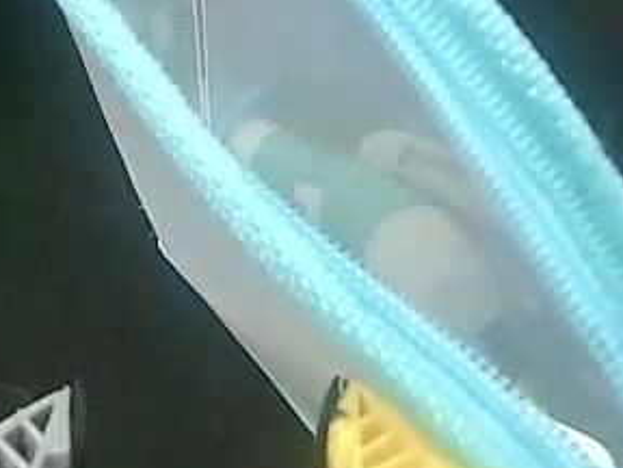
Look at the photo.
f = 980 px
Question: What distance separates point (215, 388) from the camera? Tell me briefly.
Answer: The z-distance from the camera to point (215, 388) is 30.8 centimeters.

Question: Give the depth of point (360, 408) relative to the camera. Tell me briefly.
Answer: Relative to the camera, point (360, 408) sits at a depth of 13.0 centimeters.

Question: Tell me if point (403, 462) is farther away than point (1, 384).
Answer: no

